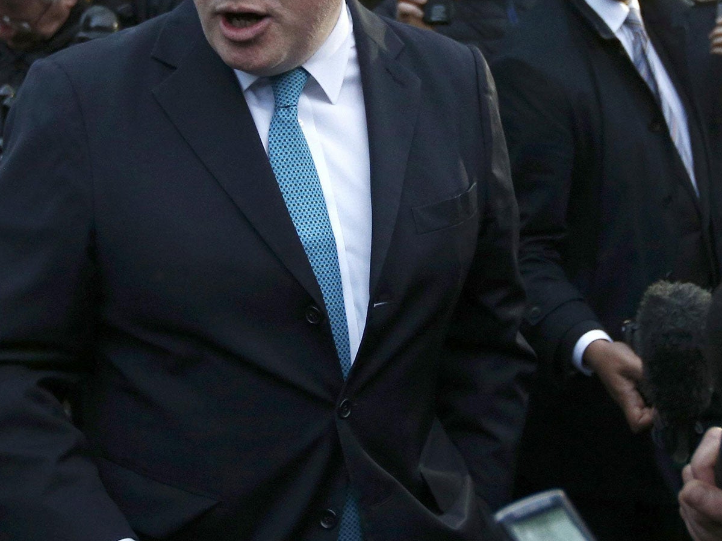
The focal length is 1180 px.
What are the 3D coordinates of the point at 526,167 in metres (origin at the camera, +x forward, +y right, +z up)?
(3.10, 0.43, 0.27)

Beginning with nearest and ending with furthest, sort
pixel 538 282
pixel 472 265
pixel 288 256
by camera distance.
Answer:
1. pixel 288 256
2. pixel 472 265
3. pixel 538 282

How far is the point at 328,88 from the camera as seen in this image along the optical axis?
80.9 inches

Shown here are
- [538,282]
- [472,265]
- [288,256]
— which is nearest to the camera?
[288,256]

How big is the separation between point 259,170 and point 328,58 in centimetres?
30

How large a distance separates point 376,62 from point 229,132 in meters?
0.35

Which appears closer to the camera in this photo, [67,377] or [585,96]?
[67,377]

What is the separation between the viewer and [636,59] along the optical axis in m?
3.26

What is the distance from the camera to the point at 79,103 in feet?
6.15

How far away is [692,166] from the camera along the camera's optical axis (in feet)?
10.6

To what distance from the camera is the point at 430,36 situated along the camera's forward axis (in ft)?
7.42

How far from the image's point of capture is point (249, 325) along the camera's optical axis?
1870 mm

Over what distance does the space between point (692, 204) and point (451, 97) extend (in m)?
1.25

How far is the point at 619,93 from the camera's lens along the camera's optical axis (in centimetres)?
316

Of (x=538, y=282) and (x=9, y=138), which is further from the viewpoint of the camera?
(x=538, y=282)

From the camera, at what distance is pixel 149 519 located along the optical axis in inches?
74.7

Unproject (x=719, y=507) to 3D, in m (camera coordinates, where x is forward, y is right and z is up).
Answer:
(1.68, 0.49, -0.32)

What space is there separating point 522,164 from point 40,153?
1567mm

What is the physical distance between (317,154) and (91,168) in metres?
0.39

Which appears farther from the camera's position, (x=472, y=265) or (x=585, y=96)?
(x=585, y=96)

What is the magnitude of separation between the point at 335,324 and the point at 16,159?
58 cm

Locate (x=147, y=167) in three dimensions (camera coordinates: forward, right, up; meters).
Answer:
(1.87, -0.34, 0.16)

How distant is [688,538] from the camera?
3370mm
